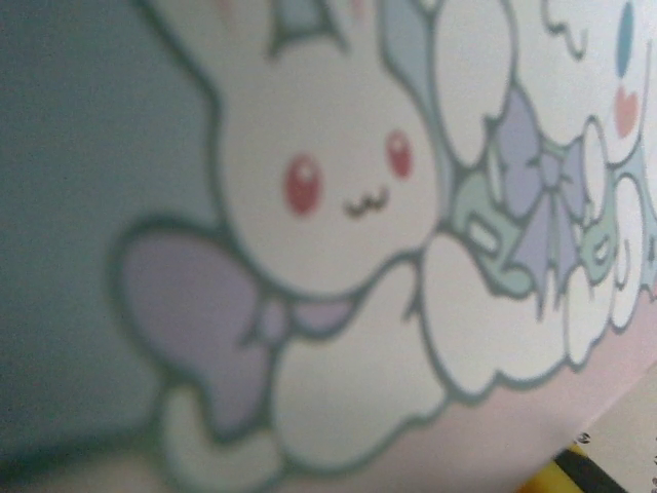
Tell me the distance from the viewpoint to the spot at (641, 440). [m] Roughly 0.470 m.
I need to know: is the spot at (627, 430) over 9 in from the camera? yes
